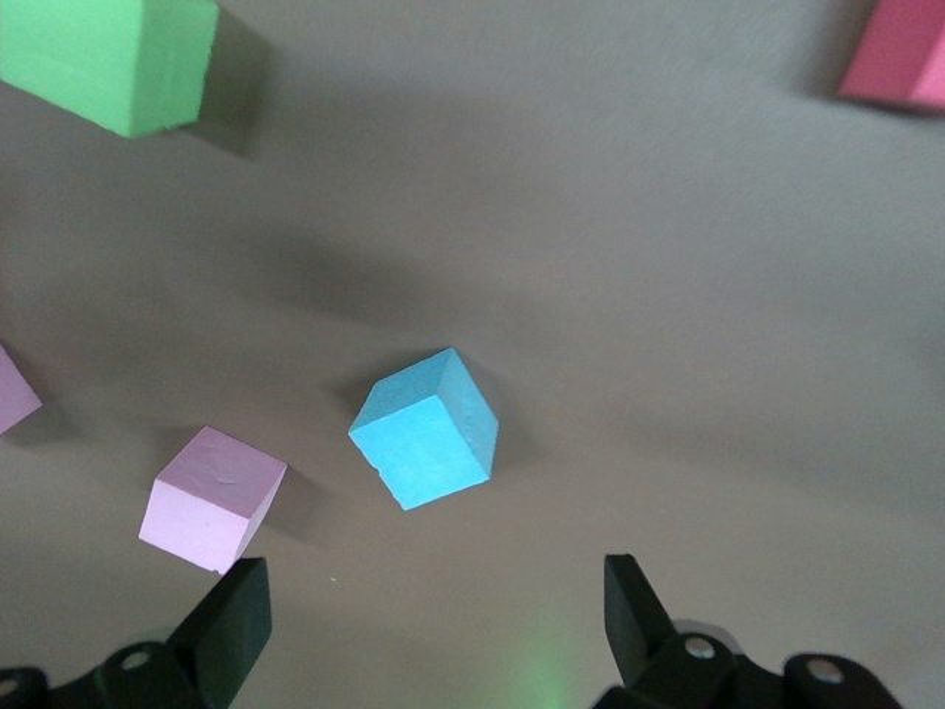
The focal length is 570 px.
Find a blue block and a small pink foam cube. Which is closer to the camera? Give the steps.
Blue block: pixel (424, 427), depth ~ 30.7 cm
Small pink foam cube: pixel (18, 399), depth ~ 39.2 cm
Compare the depths: 30.7 < 39.2
Closer to the camera: blue block
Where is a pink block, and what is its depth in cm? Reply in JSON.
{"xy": [211, 495], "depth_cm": 35.7}
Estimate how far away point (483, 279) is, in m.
0.33
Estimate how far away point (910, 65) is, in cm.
21.9
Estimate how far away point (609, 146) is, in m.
0.29
